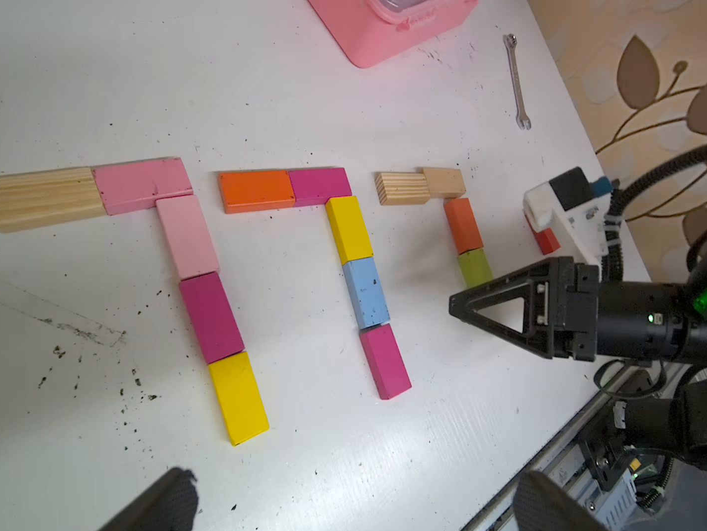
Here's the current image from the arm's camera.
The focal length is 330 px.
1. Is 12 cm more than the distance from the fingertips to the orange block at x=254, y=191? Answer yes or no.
No
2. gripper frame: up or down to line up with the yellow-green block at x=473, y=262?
The gripper should go down.
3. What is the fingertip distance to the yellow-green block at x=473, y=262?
It measures 33.8 cm.
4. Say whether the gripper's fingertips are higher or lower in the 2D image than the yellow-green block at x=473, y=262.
The gripper's fingertips are lower in the 2D image.
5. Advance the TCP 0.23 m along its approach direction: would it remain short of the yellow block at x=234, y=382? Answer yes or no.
No
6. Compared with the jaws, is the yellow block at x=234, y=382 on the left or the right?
left
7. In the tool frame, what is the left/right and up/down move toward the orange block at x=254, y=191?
The in-plane displacement from the gripper axis to the orange block at x=254, y=191 amounts to 8.7 cm to the left and 3.5 cm up.
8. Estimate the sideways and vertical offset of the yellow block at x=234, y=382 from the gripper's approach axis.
Move the gripper 9.0 cm to the left and 7.5 cm down.
